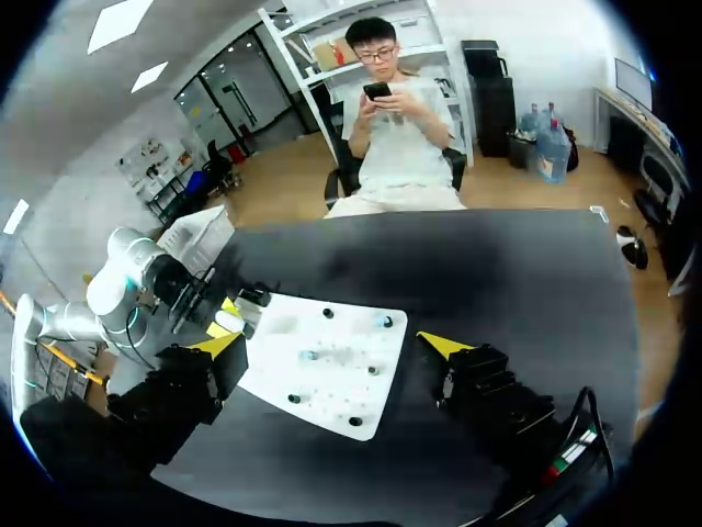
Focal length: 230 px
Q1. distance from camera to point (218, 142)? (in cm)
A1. 411.7 cm.

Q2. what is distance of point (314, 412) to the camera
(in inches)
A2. Maybe 8.7 in.

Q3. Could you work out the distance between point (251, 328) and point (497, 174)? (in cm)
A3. About 188.6 cm.

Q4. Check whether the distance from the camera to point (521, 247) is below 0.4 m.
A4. yes

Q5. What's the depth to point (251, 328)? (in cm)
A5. 31.2 cm or so.

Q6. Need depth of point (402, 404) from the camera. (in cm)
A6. Its depth is about 20.0 cm.

